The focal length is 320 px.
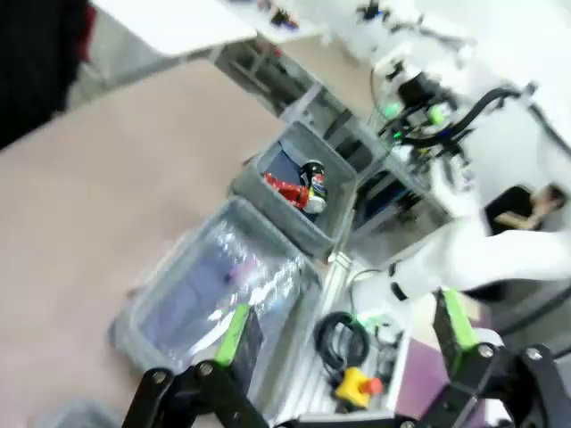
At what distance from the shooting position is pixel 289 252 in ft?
1.74

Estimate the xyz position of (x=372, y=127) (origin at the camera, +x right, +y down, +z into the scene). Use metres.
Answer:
(0.488, -0.516, 1.728)

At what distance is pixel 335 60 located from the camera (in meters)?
1.85

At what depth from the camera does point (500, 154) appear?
2.71 m

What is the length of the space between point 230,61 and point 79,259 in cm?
278.6

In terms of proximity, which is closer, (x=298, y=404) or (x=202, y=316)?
(x=202, y=316)

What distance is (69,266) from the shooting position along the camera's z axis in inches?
14.55

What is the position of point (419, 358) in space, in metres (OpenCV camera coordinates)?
(0.378, 0.395, 0.801)

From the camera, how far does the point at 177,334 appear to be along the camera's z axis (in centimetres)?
41.3

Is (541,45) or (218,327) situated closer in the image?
(218,327)

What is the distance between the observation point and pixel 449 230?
70.8 centimetres

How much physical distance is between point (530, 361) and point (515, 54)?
2.95m

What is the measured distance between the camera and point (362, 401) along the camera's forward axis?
62.9 centimetres

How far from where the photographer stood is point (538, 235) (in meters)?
0.56

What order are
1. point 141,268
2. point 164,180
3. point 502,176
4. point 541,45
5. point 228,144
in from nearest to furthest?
1. point 141,268
2. point 164,180
3. point 228,144
4. point 541,45
5. point 502,176

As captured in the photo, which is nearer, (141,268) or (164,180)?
(141,268)

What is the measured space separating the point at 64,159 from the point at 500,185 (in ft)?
11.73

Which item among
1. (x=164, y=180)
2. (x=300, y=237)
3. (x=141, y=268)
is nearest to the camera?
(x=141, y=268)

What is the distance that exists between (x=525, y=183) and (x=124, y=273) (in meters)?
3.61

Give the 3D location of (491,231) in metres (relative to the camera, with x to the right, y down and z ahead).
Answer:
(1.586, 0.097, 2.153)

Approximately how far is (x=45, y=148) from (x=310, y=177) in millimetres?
547

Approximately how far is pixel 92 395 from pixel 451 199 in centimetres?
195.4

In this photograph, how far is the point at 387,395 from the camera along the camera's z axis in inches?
28.06
